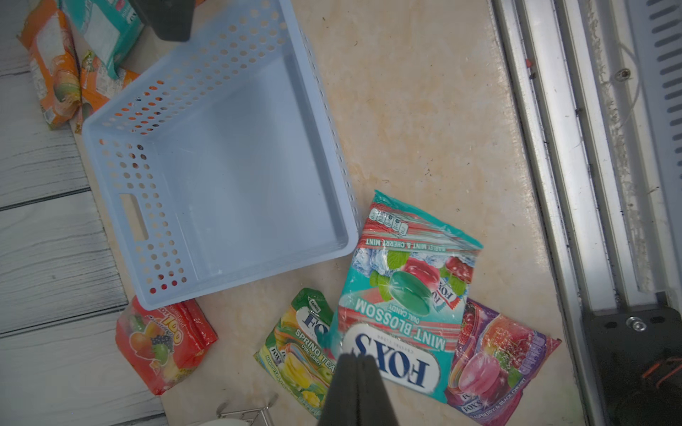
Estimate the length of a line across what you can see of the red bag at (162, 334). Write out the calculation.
Actual span ≈ 14.6 cm
Opposite edges: (128, 361), (199, 307)
Apparent span = √((199 - 128)² + (361 - 307)²) = 89 px
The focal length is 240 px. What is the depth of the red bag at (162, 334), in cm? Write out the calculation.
Distance from the camera = focal length · actual span / apparent span = 240 · 14.6 / 89 = 39.4 cm
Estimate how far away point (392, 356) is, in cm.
24.8
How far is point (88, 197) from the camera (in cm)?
45.4
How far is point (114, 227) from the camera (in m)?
0.320
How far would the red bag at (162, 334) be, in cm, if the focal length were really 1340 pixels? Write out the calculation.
Distance from the camera = focal length · actual span / apparent span = 1340 · 14.6 / 89 = 219.8 cm
